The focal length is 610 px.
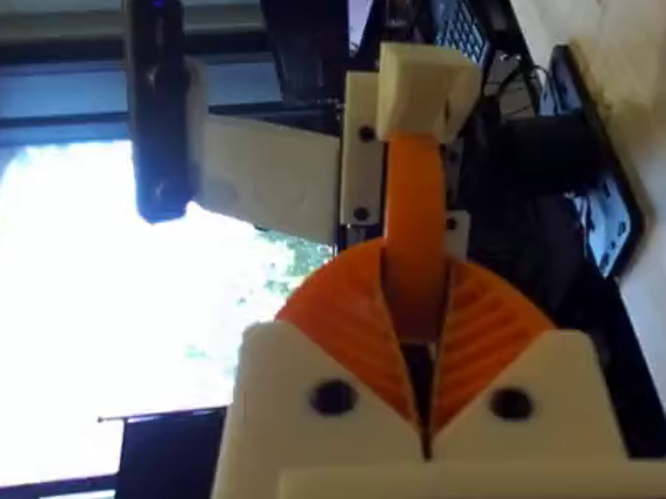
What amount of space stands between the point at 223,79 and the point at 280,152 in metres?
3.495

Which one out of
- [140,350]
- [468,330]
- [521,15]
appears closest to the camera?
[468,330]

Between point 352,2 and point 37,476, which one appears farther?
point 37,476

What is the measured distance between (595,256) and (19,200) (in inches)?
122.03

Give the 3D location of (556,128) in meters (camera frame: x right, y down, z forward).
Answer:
(0.166, -0.090, 0.434)

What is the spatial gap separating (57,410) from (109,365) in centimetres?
24.3

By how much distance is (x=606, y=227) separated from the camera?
0.416 metres

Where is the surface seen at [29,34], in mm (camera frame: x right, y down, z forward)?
(-1523, -1098, 3287)

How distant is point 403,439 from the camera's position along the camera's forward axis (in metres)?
0.136

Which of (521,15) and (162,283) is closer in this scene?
(521,15)

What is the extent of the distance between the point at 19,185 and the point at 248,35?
4.711ft

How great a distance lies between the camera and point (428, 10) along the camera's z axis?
105.1 centimetres

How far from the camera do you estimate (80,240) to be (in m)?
2.977

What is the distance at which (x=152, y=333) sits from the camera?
277.3cm

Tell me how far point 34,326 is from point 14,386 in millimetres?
260

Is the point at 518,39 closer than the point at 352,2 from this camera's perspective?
Yes

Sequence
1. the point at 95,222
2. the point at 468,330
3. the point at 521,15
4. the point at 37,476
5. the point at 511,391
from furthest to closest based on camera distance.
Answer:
the point at 95,222 > the point at 37,476 > the point at 521,15 > the point at 468,330 > the point at 511,391

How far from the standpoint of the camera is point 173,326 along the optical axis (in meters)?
2.794

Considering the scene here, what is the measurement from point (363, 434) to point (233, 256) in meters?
2.899

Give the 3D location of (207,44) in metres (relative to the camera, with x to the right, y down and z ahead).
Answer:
(-0.710, -1.183, 3.593)

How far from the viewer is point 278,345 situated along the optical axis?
158mm

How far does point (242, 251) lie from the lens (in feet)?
9.876

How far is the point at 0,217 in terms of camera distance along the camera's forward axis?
300.5 centimetres
